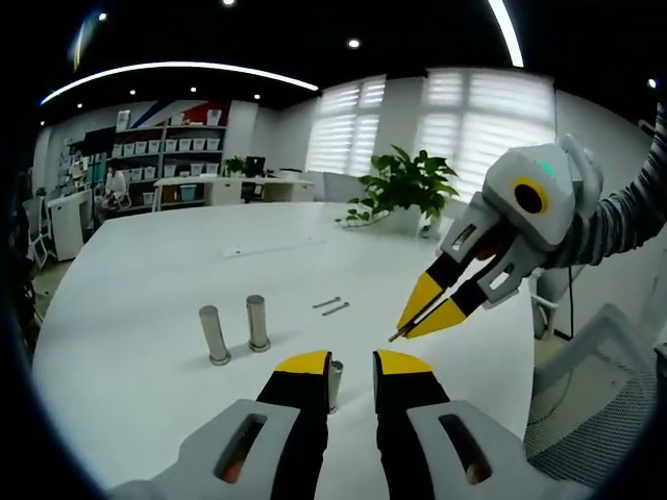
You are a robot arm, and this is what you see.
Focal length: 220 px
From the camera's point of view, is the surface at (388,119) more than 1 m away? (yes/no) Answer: Yes
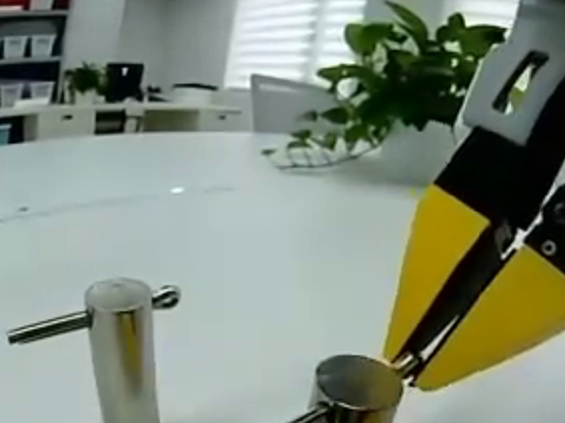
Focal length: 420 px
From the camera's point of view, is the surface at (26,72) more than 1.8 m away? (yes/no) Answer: Yes
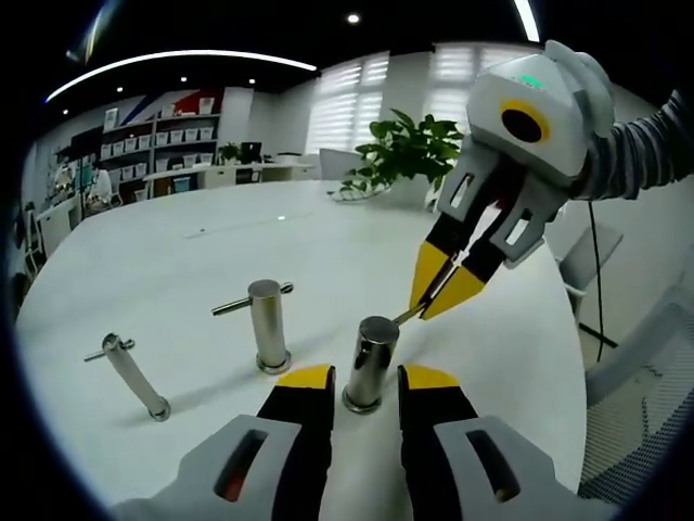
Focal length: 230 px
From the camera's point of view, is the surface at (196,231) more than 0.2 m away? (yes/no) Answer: Yes
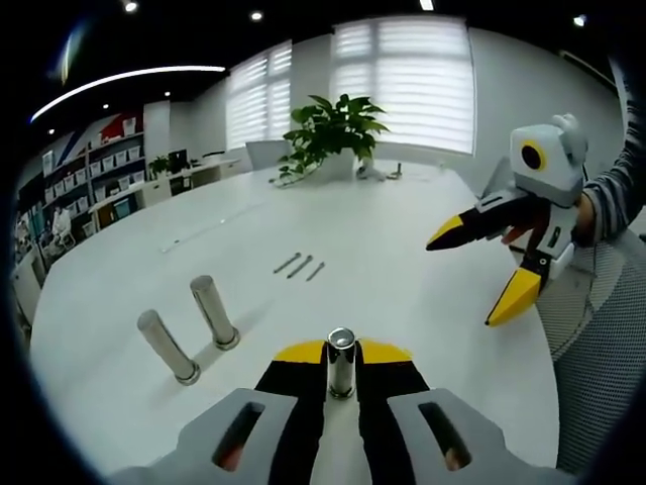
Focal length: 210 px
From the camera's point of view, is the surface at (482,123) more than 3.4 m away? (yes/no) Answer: No
